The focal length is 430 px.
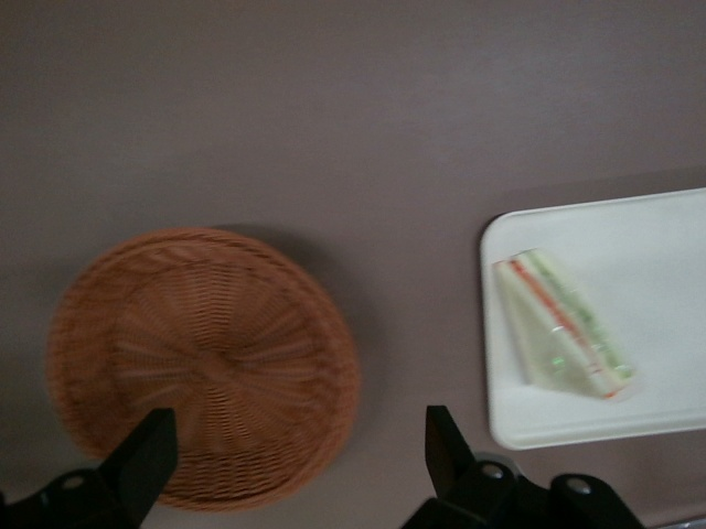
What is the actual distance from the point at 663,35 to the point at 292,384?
482 millimetres

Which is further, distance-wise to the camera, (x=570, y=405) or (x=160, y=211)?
(x=570, y=405)

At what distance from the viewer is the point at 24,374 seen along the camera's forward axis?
1.513 ft

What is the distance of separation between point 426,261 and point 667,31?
0.299 m

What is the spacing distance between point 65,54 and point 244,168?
18.7 centimetres

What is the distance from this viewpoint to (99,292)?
1.309 feet

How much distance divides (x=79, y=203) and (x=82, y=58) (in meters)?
0.132

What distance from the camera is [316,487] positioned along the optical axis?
0.496 meters

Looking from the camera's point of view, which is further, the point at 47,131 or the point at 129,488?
the point at 47,131

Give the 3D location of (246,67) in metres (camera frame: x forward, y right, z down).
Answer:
(0.391, -0.100, -0.186)

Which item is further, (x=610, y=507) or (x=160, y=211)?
(x=160, y=211)

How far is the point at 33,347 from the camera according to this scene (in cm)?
45.4

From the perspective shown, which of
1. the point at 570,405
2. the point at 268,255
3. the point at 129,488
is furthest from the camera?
the point at 570,405

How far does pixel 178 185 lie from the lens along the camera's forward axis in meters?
0.415

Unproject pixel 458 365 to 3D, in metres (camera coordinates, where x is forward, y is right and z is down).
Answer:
(0.461, 0.110, 0.103)

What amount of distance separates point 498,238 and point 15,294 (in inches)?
19.55

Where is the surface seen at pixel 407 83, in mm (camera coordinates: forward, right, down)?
(394, 48, -173)

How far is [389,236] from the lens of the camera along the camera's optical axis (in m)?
0.428

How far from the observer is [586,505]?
0.092m

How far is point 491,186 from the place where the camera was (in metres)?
0.417

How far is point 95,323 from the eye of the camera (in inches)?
16.35

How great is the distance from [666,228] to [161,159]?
50.2 centimetres

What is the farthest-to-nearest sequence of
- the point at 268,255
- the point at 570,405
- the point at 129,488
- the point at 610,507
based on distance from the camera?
1. the point at 570,405
2. the point at 268,255
3. the point at 129,488
4. the point at 610,507
